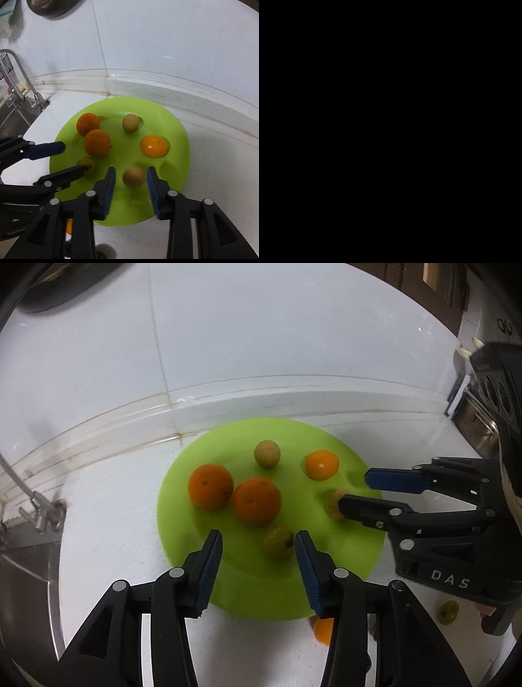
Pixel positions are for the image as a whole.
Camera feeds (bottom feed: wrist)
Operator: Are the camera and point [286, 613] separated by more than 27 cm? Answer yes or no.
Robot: no
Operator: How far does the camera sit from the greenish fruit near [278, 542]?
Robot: 13.9 cm
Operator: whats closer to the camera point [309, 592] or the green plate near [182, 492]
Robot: point [309, 592]
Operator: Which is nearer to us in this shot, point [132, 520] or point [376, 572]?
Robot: point [376, 572]
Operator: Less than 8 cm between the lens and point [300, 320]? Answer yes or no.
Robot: no
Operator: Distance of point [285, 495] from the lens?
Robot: 19.2 cm
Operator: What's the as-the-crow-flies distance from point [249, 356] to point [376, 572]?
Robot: 26.7 cm
